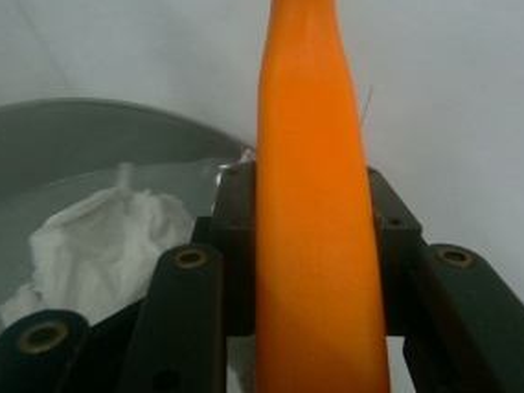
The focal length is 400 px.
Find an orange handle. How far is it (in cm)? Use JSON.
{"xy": [320, 316], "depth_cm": 6.9}
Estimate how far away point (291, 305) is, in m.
0.07
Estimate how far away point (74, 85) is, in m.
0.20
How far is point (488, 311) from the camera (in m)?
0.06
